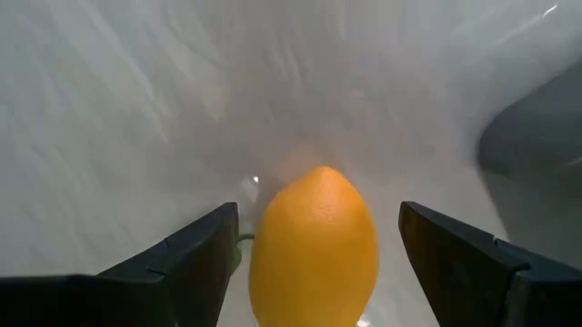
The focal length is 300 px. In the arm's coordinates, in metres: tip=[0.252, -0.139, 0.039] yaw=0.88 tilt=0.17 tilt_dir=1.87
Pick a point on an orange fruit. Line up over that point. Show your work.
Orange fruit: at (313, 245)
Spot straight below the gripper: (320, 204)
Error right in the image ≈ -0.004 m
Error up in the image ≈ -0.015 m
Image right, in the arm's axes = (cos(yaw), sin(yaw)) = (cos(0.88), sin(0.88)) = (0.637, 0.771)
Image up, in the arm's axes = (-sin(yaw), cos(yaw)) = (-0.771, 0.637)
Move = error right × image right + error up × image up = -0.004 × (0.637, 0.771) + (-0.015) × (-0.771, 0.637) = (0.009, -0.013) m
Target = tip + move = (0.252, -0.139) + (0.009, -0.013) = (0.261, -0.152) m
Length of the move = √(0.009² + (-0.013)²) = 0.016 m
Lined up already (within 0.02 m)? 0.016 < 0.02, so yes
